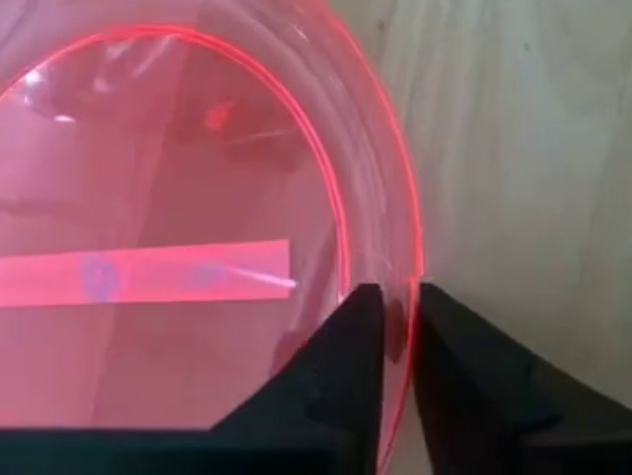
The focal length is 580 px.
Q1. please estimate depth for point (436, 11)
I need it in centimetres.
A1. 11.4 cm

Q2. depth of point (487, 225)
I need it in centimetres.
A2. 10.7 cm

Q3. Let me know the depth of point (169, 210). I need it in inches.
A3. 5.2 in

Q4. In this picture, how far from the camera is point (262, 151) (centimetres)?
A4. 12.4 cm

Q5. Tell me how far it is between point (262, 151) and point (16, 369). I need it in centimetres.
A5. 8.1 cm

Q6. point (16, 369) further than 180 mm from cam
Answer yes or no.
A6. No

